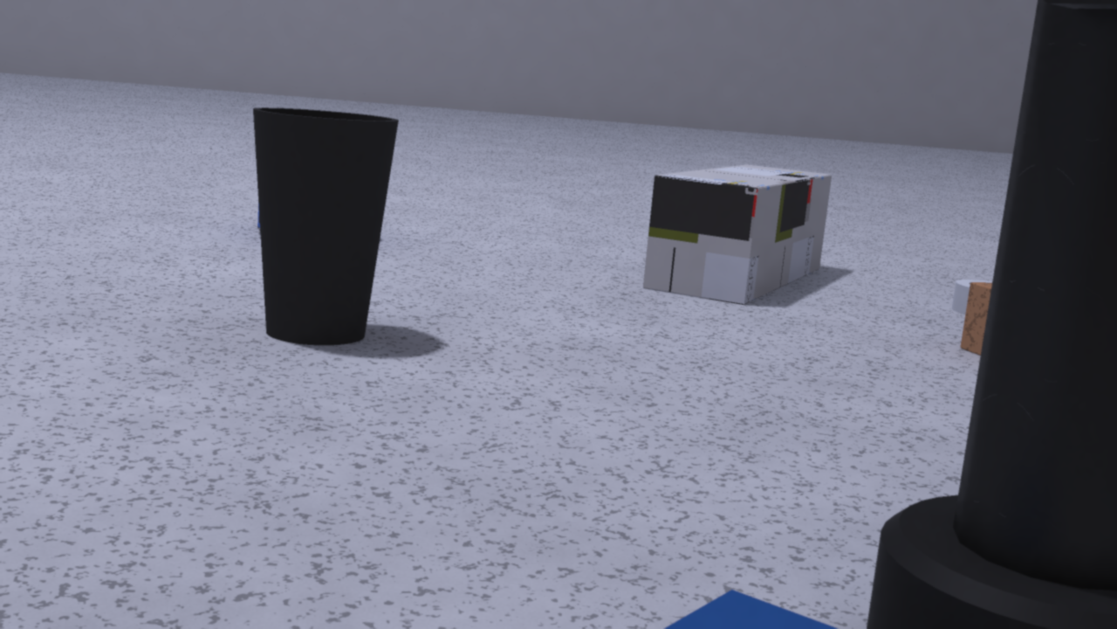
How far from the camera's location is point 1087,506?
10.79 inches

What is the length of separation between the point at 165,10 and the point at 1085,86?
3.263 metres

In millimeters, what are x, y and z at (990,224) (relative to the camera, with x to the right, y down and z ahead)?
(524, -109, 1475)

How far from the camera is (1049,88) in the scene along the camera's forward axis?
272 mm

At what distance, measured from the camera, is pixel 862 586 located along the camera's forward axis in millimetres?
356

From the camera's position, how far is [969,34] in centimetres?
373.1

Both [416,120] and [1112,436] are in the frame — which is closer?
[1112,436]

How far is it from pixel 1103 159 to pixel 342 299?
390 mm

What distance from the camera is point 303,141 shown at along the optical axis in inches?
21.88

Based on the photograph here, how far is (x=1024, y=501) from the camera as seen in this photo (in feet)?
0.922

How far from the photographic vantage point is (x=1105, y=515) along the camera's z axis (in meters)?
0.274

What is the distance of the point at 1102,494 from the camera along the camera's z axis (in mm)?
273

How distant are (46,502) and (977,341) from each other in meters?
0.520

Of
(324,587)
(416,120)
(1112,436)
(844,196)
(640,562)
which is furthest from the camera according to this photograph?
(416,120)

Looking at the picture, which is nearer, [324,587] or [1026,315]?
[1026,315]

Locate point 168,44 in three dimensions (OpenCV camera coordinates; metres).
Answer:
(-1.038, -0.720, 3.240)

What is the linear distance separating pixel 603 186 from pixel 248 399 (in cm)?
107.1
